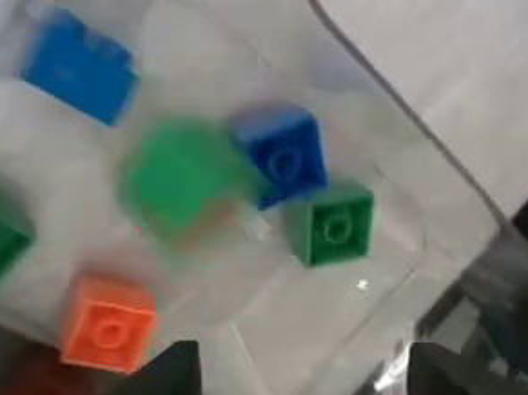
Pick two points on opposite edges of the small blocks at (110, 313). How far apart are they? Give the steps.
True size: about 4.1 cm
Opposite edges: (96, 368), (121, 277)
Size in pixels = sqrt((121 - 96)^2 + (368 - 277)^2) = 94 px
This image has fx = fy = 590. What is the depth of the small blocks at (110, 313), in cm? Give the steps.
Distance from the camera = focal length * true size / size in pixels = 590 * 4.1 / 94 = 25.7 cm
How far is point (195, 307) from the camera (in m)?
0.287
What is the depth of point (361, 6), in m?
0.244
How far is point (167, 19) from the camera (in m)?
0.219
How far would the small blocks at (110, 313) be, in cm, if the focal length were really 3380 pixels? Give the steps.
Distance from the camera = focal length * true size / size in pixels = 3380 * 4.1 / 94 = 147.4 cm
